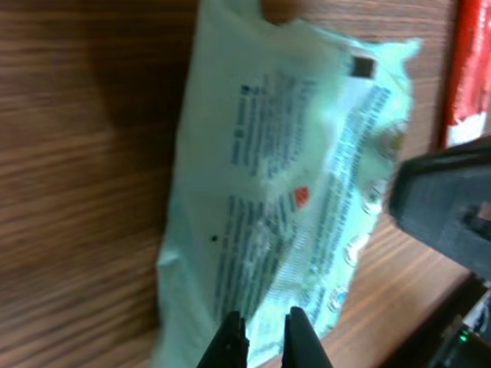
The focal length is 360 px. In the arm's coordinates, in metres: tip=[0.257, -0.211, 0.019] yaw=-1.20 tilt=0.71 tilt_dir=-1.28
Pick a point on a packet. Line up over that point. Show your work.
Packet: pixel (299, 100)
Where the gripper would land: (190, 261)
Offset right in the picture ≈ 0.017 m
Offset up in the picture ≈ 0.056 m
Picture right, in the arm's axes = (cos(yaw), sin(yaw)) = (cos(-1.20), sin(-1.20)) = (0.362, -0.932)
Picture up, in the arm's axes = (-sin(yaw), cos(yaw)) = (0.932, 0.362)
Move = offset right × picture right + offset up × picture up = 0.017 × (0.362, -0.932) + 0.056 × (0.932, 0.362) = (0.058, 0.004) m
Target = tip + move = (0.257, -0.211) + (0.058, 0.004) = (0.315, -0.207) m
Length of the move = √(0.058² + 0.004²) = 0.058 m
Already lined up (within 0.02 m)? 0.058 ≥ 0.02, so no
